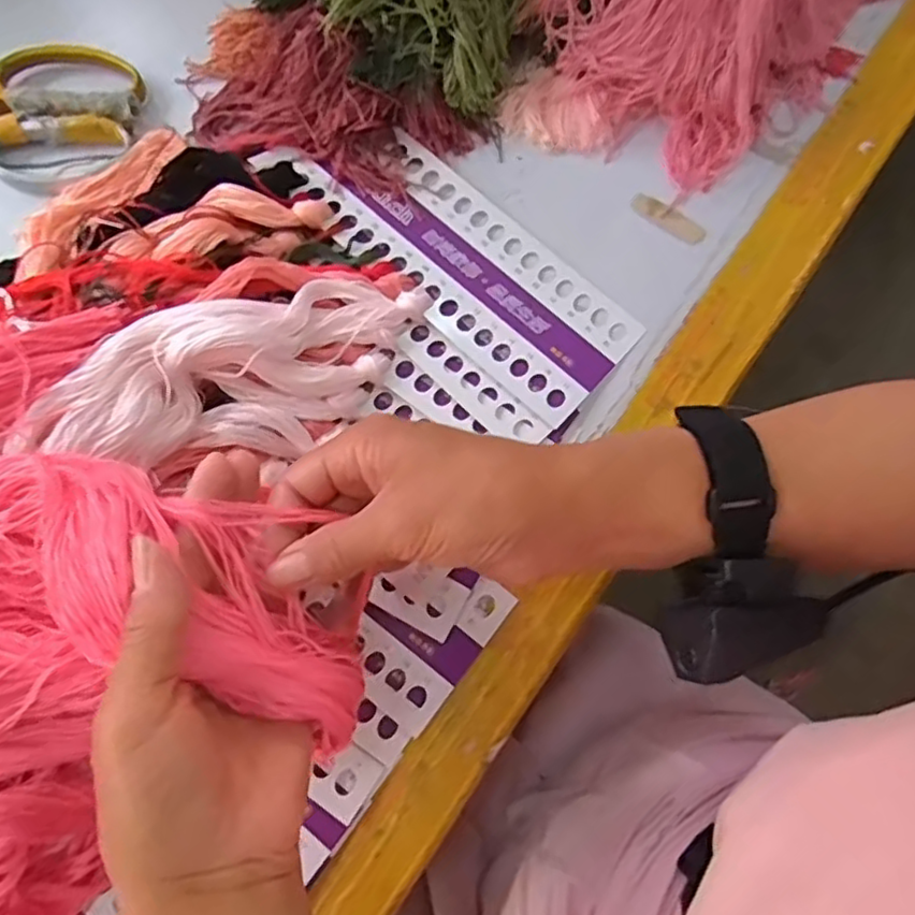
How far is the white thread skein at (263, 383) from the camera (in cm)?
35.1
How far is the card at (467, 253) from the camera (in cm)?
40.3
